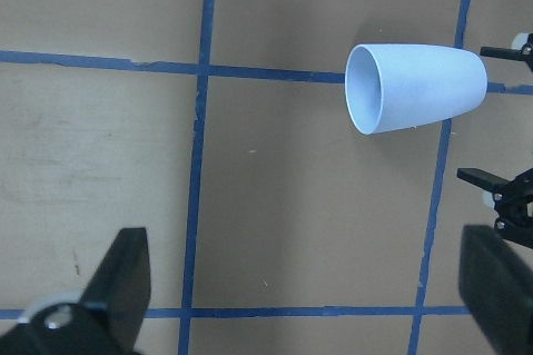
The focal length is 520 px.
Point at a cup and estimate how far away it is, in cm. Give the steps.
Position in the image: (402, 86)
Endpoints: (345, 89), (485, 89)
Apparent size = 485 - 345 = 140 px
Actual size ≈ 11.9 cm
Distance from the camera = focal length · actual size / apparent size = 520 · 11.9 / 140 = 44.2 cm
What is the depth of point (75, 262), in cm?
47.7
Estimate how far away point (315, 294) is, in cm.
51.8
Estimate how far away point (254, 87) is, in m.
0.47
